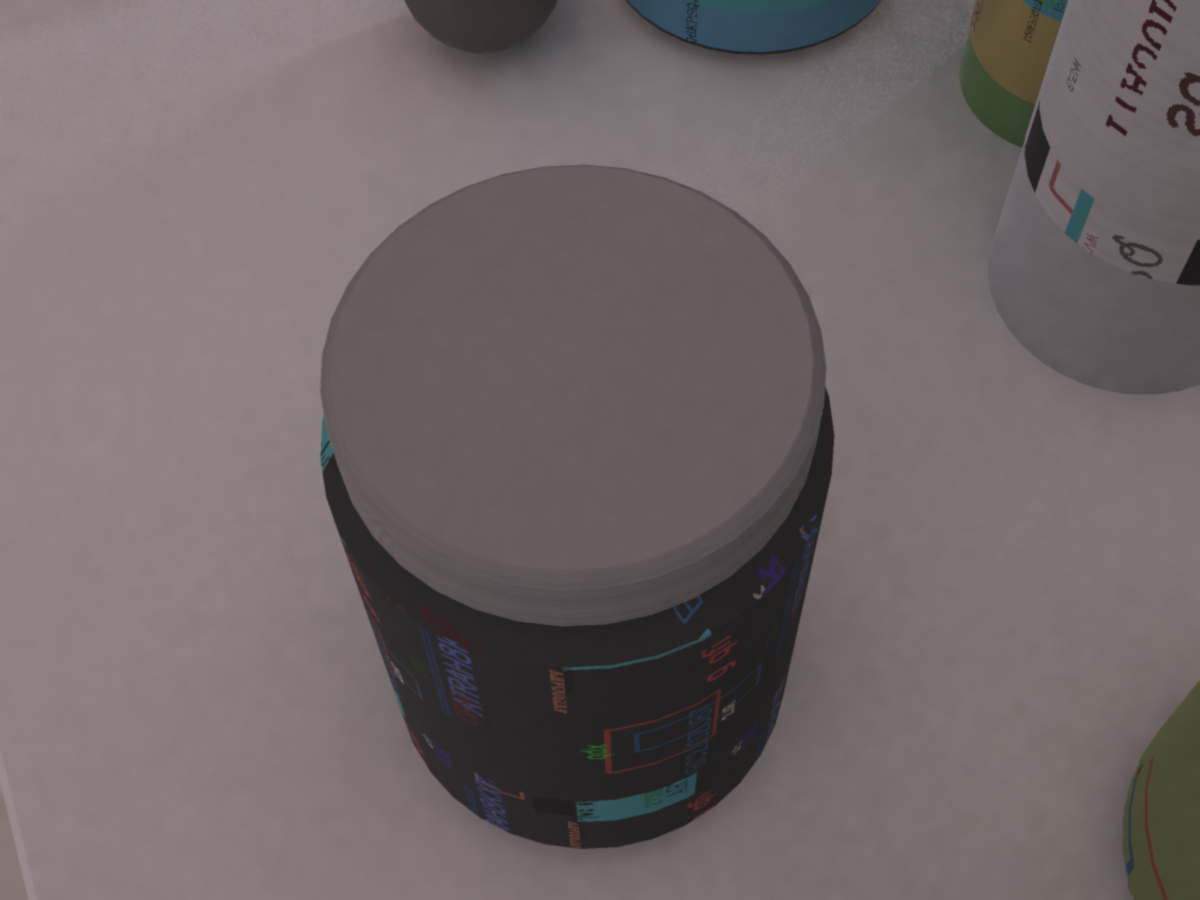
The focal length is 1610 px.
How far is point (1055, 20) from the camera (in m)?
0.344
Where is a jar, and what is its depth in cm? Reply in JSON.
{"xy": [580, 492], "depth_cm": 20.8}
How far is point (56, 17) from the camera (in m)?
0.406
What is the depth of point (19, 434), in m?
0.345
